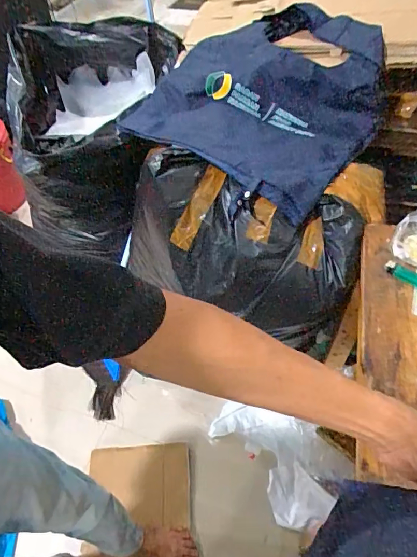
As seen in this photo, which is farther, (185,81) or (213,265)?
(185,81)

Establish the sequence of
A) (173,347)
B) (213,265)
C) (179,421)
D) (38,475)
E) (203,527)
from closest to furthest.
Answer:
(173,347) → (38,475) → (213,265) → (203,527) → (179,421)

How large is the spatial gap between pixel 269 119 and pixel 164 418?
3.173 feet

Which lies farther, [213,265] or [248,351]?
[213,265]

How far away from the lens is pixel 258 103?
1.016 metres

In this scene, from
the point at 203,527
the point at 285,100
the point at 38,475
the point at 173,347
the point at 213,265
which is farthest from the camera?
the point at 203,527

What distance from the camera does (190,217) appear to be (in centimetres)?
84.8

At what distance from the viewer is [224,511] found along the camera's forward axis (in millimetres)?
1175

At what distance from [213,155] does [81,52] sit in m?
0.755

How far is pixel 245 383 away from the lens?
333 millimetres

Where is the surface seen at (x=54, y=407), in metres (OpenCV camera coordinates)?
(-0.520, 0.436, 1.373)

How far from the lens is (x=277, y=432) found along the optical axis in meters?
1.244

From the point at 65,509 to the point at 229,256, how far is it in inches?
21.81

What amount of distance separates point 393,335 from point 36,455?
0.612 m

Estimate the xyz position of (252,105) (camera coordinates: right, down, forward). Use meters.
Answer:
(0.110, -0.436, 1.020)

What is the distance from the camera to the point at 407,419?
0.336 m

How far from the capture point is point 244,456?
1241 millimetres

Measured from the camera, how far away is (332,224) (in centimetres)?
81.1

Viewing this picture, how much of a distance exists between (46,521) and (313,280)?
25.95 inches

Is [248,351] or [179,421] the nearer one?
[248,351]

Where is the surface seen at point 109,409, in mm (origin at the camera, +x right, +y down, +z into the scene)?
(-332, 438, 1358)

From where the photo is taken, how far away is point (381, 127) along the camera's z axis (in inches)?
42.83

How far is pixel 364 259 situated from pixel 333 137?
38.6 centimetres
